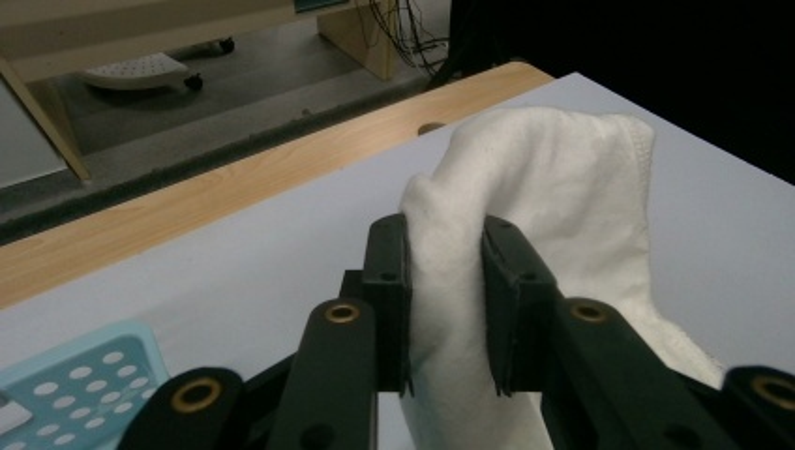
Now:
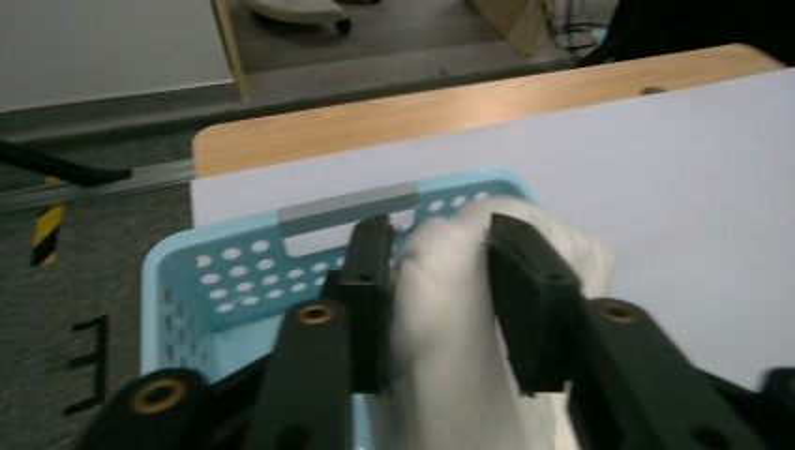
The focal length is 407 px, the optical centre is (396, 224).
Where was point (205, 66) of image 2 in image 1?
[27, 159]
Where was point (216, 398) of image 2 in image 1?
on the gripper
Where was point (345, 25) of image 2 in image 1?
[196, 82]
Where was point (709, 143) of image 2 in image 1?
hidden
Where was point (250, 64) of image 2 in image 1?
[90, 143]
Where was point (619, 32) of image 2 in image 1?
[459, 46]
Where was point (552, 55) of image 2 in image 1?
[410, 75]
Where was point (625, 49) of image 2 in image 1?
[468, 61]
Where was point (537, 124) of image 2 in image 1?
[288, 201]
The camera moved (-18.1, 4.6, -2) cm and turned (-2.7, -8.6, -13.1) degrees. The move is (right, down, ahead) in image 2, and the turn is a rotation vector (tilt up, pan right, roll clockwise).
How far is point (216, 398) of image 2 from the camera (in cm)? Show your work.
In image 1: it moves with the camera, so can't triangulate
Estimated depth ≈ 6.2 cm
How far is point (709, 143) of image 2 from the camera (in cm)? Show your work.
In image 1: hidden, so can't triangulate
Estimated depth ≈ 42.4 cm
